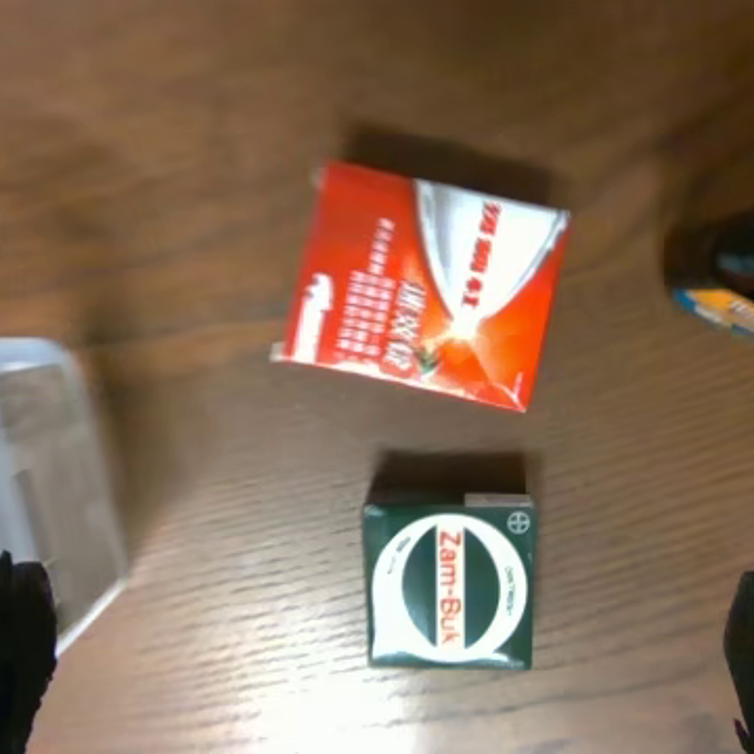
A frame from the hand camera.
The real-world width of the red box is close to 8.5 cm.
